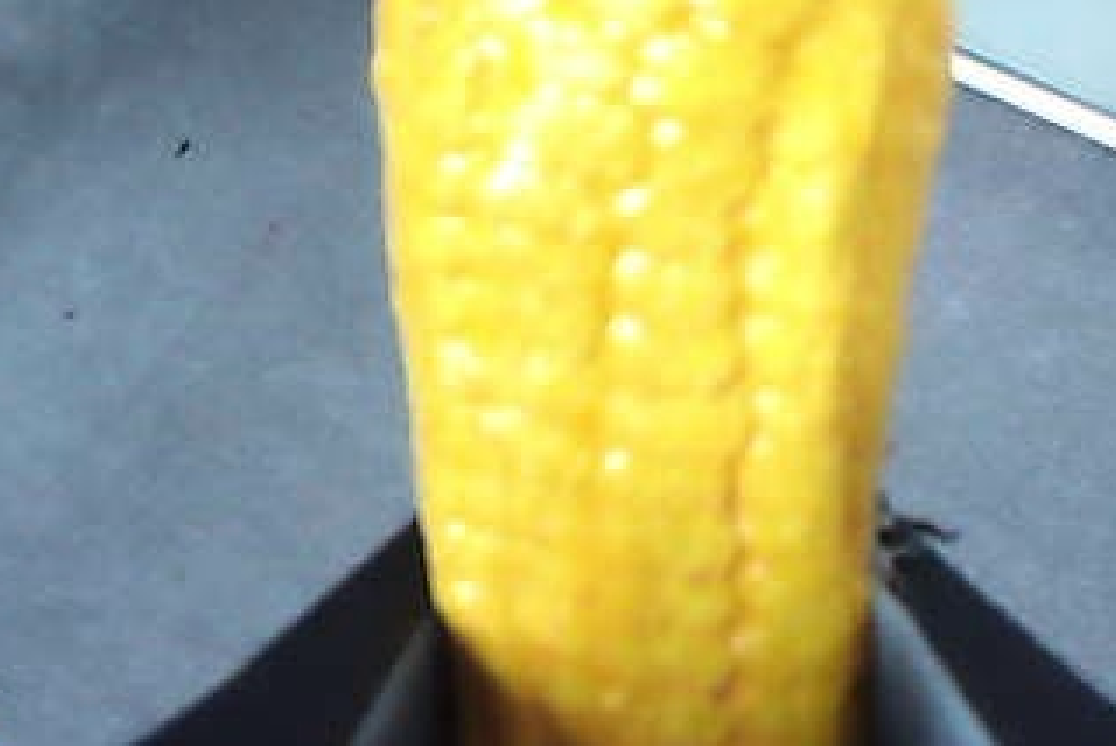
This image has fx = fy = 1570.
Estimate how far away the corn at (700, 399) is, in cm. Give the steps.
Physical size ≈ 3.0 cm
Edges: (411, 399), (890, 399)
Apparent size = 890 − 411 = 479 px
Distance from the camera = focal length × physical size ÷ apparent size = 1570 × 3.0 ÷ 479 = 9.8 cm
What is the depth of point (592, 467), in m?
0.095
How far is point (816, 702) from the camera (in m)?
0.104
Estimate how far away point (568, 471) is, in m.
0.095
